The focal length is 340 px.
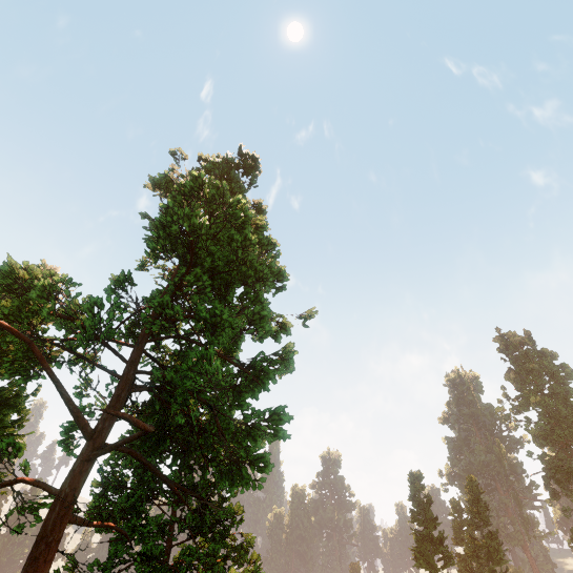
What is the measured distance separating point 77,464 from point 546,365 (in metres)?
62.9

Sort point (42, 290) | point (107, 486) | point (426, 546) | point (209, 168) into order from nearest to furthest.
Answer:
point (42, 290)
point (107, 486)
point (209, 168)
point (426, 546)

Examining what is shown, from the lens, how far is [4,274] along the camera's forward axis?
1429cm

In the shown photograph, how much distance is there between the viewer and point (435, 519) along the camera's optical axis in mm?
38511

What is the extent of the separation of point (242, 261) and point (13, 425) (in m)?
14.5

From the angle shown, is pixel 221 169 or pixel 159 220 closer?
pixel 159 220

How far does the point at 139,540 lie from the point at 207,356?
1269 centimetres

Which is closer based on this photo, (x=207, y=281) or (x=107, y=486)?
(x=207, y=281)

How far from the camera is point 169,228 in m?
14.2

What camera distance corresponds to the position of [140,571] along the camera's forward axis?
15.8 meters

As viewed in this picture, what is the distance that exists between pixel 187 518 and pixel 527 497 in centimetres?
8829

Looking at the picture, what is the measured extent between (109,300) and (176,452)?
9612mm

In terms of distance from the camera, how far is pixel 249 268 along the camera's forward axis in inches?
752

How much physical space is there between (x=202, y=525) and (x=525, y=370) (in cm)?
5547

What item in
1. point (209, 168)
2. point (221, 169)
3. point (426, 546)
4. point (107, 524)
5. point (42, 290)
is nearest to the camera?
point (42, 290)

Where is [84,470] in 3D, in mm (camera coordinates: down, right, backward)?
(6573, -7223, -12423)

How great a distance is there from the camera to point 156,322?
51.3 feet

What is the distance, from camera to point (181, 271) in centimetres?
1570

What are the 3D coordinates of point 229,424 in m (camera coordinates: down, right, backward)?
(6.62, -2.73, -16.42)

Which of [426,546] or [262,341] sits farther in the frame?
[426,546]

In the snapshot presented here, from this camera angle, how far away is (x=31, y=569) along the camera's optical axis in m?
10.3

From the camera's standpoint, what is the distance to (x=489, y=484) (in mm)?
77372

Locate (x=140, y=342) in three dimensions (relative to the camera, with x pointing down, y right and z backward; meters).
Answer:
(2.69, -7.13, -16.78)
